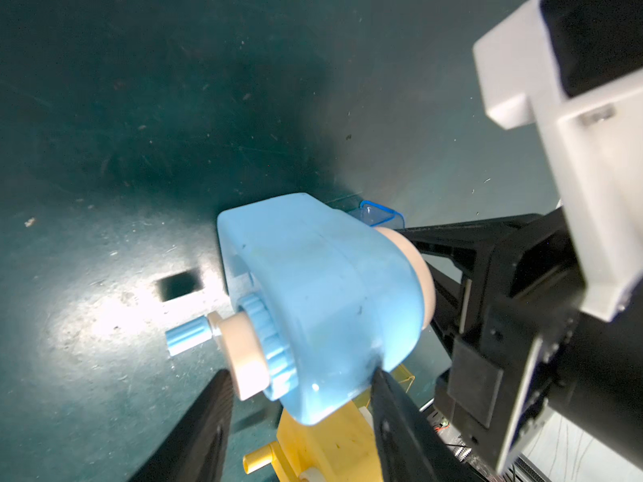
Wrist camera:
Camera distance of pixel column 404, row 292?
The depth is 9.9 cm.
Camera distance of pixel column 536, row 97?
The depth is 7.1 cm.
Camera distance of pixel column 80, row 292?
The depth is 10.4 cm.
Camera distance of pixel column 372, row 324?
The depth is 9.0 cm.
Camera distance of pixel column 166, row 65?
The depth is 9.1 cm.
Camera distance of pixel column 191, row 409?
The depth is 7.3 cm.
